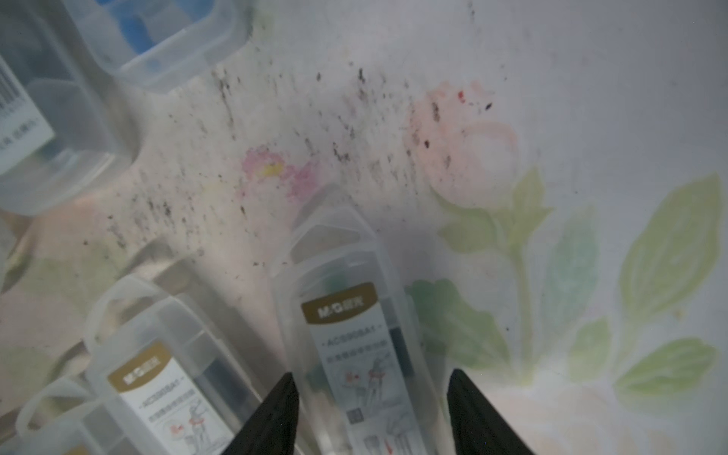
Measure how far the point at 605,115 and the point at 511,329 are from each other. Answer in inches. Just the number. 3.1
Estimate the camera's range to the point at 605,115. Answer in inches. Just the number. 3.4
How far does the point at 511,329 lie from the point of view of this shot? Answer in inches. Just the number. 4.0
